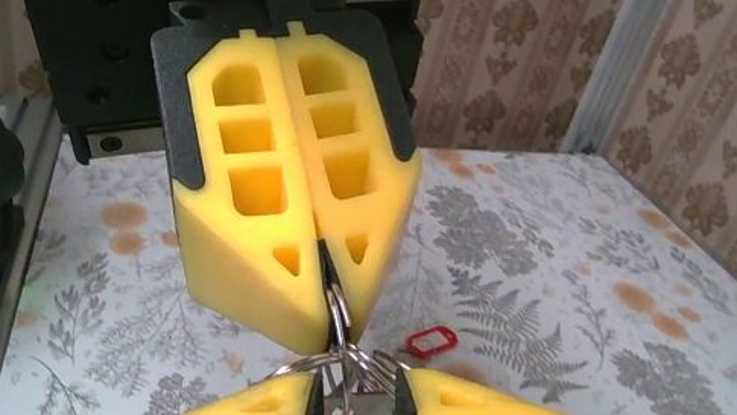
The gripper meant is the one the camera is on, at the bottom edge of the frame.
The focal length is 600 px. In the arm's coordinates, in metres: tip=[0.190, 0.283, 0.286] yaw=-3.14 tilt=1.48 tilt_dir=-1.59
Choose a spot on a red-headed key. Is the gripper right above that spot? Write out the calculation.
Red-headed key: at (429, 341)
Where the gripper would land: below the picture
Error right in the picture ~ 0.117 m
Error up in the picture ~ 0.281 m
Picture right, in the arm's axes = (cos(yaw), sin(yaw)) = (cos(-3.14), sin(-3.14)) = (-1.000, -0.002)
Picture up, in the arm's axes = (-sin(yaw), cos(yaw)) = (0.002, -1.000)
Move = error right * picture right + error up * picture up = 0.117 * (-1.000, -0.002) + 0.281 * (0.002, -1.000) = (-0.116, -0.281) m
Target = tip + move = (0.190, 0.283) + (-0.116, -0.281) = (0.074, 0.002) m
Length of the move = sqrt((-0.116)**2 + (-0.281)**2) = 0.304 m
Lined up (within 0.02 m)? 0.304 >= 0.02, so no
